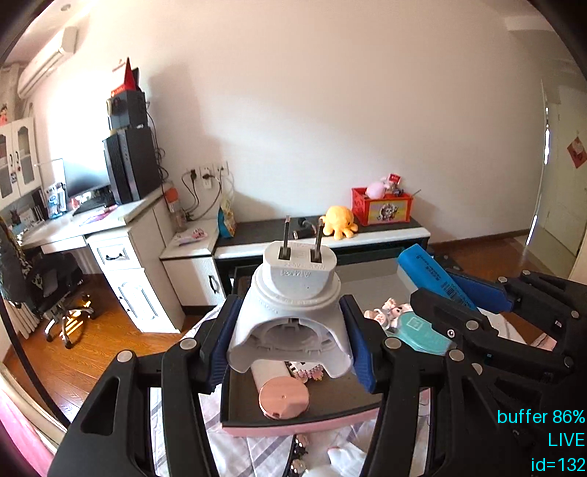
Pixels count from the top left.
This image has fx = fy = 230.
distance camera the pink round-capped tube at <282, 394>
about 6.6 inches
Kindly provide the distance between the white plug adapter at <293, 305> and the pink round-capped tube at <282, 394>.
about 5.6 inches
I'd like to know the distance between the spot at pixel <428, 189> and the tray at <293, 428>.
about 65.7 inches
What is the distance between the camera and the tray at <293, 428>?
about 5.7 inches
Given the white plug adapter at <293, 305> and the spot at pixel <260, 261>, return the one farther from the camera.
the spot at pixel <260, 261>
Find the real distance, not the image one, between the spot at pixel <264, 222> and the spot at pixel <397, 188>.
about 33.7 inches
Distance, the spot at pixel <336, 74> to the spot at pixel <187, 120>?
about 35.0 inches
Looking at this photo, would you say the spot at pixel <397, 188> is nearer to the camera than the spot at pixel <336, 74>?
no
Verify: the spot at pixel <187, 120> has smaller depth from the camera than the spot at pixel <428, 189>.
yes
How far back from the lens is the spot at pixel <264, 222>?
about 53.1 inches
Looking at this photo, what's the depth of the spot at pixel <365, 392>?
about 7.8 inches
